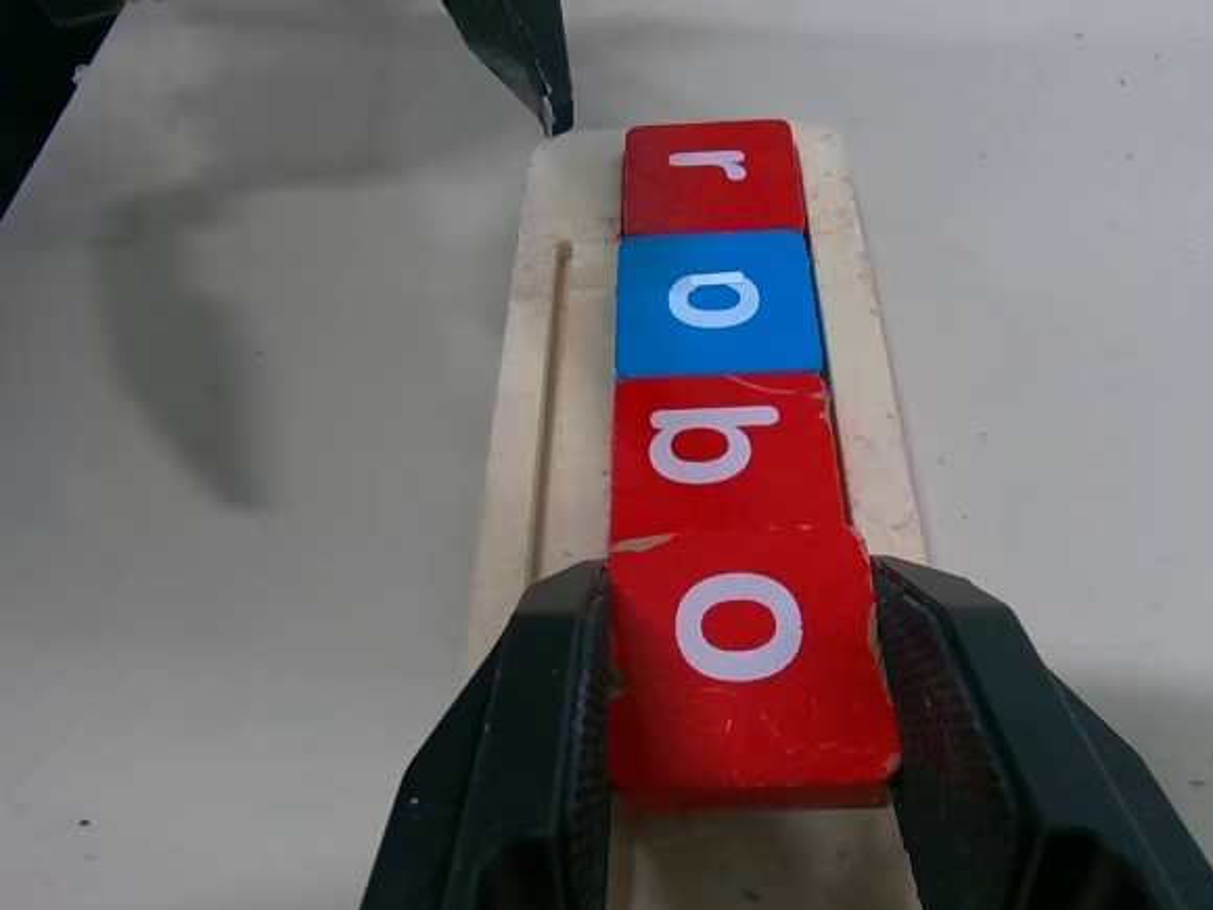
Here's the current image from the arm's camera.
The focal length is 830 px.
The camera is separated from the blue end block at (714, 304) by 0.130 metres.
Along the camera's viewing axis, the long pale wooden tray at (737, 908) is 0.091 metres out.
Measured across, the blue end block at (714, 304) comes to 0.031 metres.
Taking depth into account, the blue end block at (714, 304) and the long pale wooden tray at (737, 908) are 0.085 metres apart.
